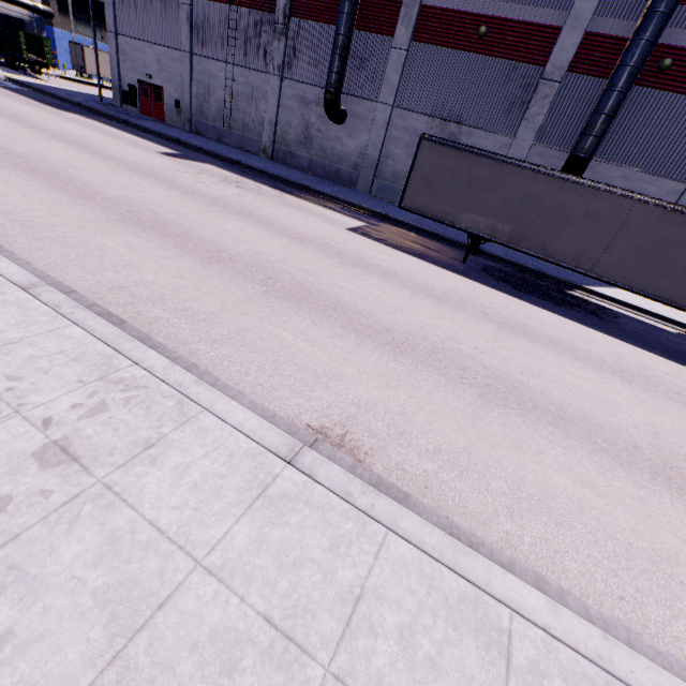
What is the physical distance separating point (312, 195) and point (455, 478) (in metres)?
17.5

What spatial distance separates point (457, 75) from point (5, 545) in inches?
931

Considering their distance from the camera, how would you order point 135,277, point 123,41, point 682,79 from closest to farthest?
point 135,277 → point 682,79 → point 123,41

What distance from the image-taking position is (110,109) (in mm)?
26156

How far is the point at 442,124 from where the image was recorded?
19.2m

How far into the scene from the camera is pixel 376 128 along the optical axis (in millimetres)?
20656

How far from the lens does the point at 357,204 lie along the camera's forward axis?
1838 centimetres

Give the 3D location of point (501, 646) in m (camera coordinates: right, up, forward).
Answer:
(1.32, -2.53, 2.86)

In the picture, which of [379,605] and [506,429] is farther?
[506,429]

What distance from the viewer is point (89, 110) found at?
957 inches

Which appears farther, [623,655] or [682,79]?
[682,79]

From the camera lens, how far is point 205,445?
377 cm

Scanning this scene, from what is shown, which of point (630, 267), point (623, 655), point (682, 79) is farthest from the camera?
point (682, 79)

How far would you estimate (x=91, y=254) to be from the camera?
23.8 ft

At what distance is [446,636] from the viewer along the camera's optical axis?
2.82 m

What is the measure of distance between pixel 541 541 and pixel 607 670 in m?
1.28

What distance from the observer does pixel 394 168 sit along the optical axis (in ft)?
69.7

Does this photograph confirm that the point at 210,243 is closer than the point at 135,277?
No

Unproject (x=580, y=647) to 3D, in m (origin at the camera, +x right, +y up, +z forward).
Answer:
(2.06, -2.64, 2.97)

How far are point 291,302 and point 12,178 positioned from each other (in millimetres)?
9380

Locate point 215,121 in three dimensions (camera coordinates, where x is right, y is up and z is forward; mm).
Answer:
(-9536, 16617, 25750)

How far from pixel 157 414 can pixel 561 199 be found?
13.9 meters

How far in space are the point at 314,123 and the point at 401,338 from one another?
68.5 ft
